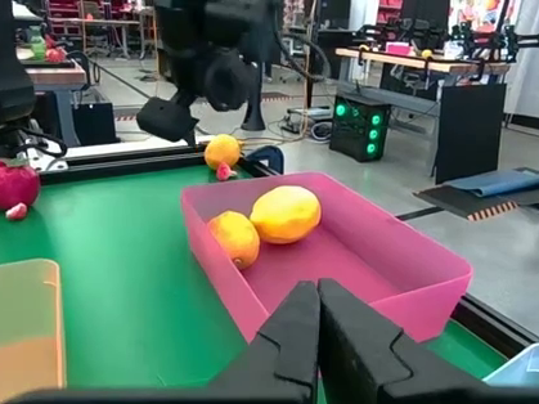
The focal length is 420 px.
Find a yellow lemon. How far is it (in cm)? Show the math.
Position in the image: (286, 216)
Edges: (274, 189), (299, 239)
Size in pixels = √((299 - 274)² + (239 - 189)²) = 56 px
Real size ≈ 6.6 cm
Distance from the camera = focal length × real size / size in pixels = 420 × 6.6 / 56 = 49.5 cm
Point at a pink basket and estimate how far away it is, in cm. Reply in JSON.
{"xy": [363, 250], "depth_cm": 46.2}
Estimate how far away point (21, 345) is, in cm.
32.5
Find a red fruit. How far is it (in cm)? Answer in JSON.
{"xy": [8, 180], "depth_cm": 51.3}
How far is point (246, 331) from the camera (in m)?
0.338
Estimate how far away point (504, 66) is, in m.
3.229
